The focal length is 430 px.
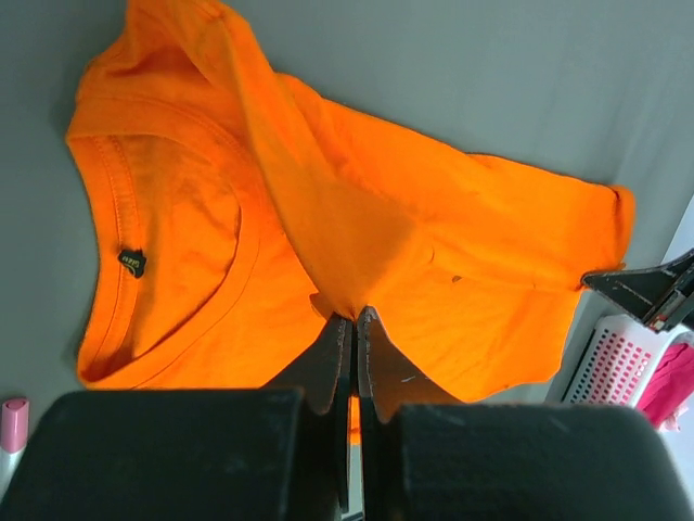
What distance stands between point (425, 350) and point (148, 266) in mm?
298

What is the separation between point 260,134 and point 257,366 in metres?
0.203

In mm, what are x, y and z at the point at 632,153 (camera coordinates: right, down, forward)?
(365, -140, 546)

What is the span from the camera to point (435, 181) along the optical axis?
0.360 metres

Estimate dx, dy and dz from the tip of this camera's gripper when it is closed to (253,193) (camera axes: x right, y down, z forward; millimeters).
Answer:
(-65, -62, 122)

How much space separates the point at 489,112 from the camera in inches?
14.81

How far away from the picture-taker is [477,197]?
0.396 meters

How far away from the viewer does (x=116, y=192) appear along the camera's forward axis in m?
0.236

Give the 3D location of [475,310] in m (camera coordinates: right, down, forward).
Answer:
(0.139, 0.056, 0.480)

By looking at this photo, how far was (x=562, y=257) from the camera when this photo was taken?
50.3 centimetres

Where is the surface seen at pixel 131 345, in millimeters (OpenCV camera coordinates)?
(-141, 54, 269)

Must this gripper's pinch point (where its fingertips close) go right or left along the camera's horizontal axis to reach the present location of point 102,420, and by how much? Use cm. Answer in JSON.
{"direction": "left", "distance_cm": 2.1}

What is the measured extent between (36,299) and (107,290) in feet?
0.117

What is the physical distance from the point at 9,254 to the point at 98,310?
54 mm

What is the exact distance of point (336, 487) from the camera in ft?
0.230

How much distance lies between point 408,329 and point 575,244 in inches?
9.86

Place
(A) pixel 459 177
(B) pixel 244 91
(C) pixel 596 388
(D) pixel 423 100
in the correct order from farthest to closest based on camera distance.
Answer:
1. (C) pixel 596 388
2. (A) pixel 459 177
3. (D) pixel 423 100
4. (B) pixel 244 91

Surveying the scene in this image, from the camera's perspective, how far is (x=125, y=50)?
0.211 meters

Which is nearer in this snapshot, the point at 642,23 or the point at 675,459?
the point at 642,23

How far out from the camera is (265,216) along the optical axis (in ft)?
0.933

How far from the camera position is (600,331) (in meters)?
0.687

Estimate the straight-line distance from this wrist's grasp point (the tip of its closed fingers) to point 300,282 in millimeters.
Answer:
182

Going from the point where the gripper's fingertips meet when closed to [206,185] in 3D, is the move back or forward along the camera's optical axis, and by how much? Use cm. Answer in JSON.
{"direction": "forward", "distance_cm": 11.0}

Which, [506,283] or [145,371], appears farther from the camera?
[506,283]

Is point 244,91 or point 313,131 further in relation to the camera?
point 313,131

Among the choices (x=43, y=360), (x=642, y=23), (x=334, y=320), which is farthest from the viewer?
(x=642, y=23)

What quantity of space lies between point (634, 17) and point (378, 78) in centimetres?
33.2
